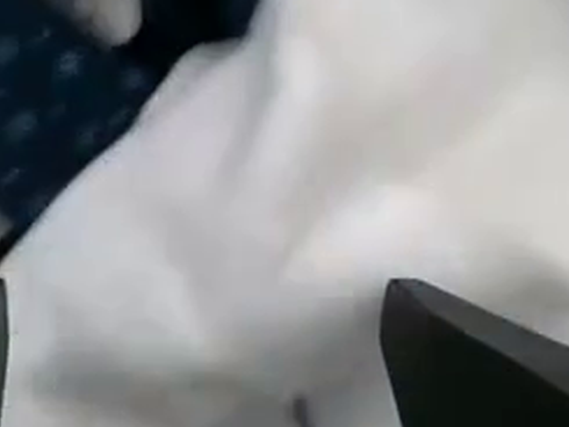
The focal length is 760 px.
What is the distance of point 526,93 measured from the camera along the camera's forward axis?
133 millimetres

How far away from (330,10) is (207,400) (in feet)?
0.21

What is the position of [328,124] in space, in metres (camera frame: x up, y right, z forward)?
(0.013, 0.006, 0.117)

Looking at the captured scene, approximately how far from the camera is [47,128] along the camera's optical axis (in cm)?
14.4

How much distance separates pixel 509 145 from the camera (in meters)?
0.13

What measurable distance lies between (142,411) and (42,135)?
5.9 centimetres

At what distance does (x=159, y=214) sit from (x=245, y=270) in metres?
0.02

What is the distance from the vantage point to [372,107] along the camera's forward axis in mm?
121

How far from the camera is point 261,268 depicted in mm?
112

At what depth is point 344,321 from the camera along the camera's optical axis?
0.11 m

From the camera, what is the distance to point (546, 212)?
12.7 cm

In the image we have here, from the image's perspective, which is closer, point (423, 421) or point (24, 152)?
point (423, 421)

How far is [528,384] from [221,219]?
4.9cm

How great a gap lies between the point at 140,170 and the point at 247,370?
3.5 cm

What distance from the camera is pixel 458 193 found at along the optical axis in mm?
124

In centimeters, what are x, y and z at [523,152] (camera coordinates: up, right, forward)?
(1.0, 3.7, 13.0)

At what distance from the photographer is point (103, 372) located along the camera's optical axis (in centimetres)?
11.3

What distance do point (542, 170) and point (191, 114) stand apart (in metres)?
0.06

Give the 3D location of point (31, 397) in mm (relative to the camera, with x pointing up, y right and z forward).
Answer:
(-29, -40, 115)

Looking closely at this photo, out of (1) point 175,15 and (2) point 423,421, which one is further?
(1) point 175,15

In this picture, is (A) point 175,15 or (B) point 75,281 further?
(A) point 175,15
